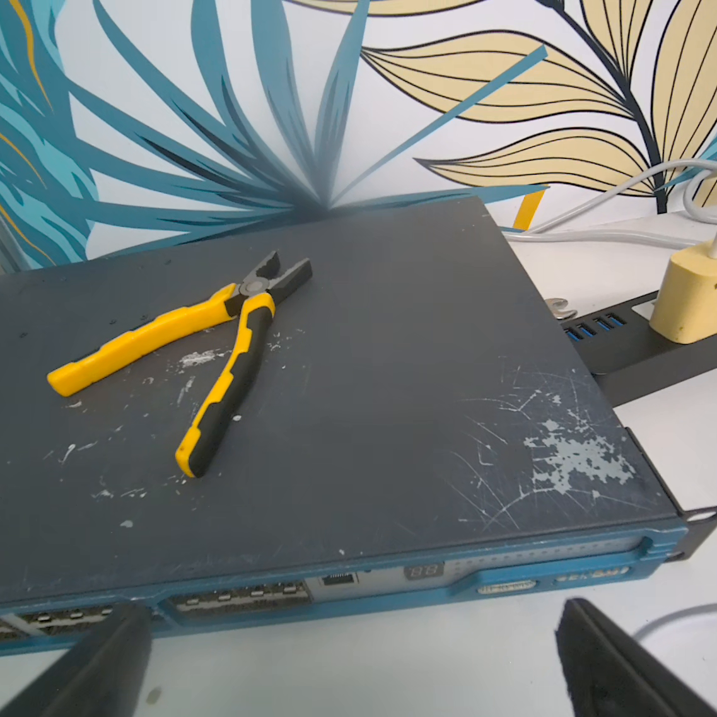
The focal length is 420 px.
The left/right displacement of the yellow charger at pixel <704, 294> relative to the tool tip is 7.4 in to the right.
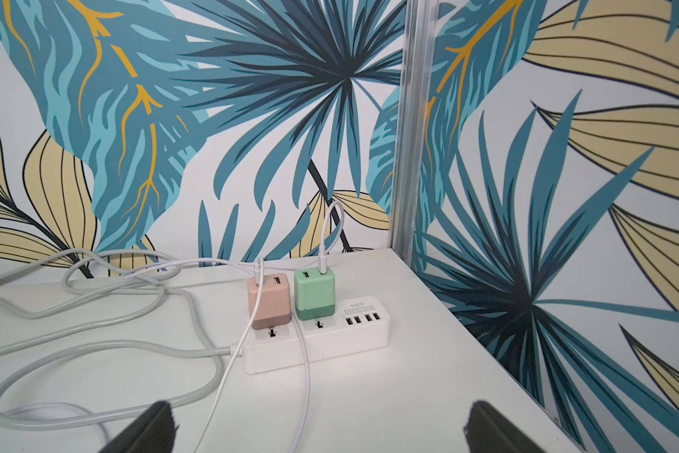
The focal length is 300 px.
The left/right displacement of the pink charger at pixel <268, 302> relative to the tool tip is 2.1 in to the left.
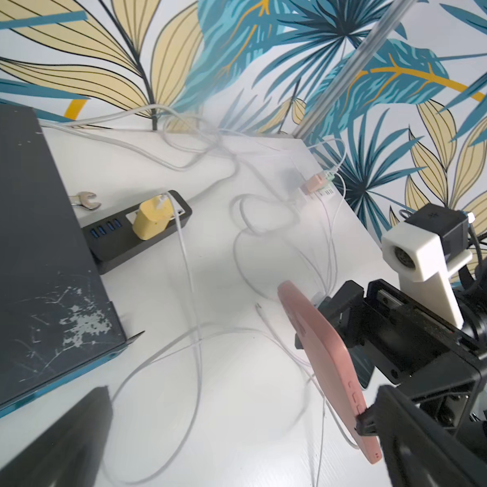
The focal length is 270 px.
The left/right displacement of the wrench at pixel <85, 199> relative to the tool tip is 8.2 in to the left.
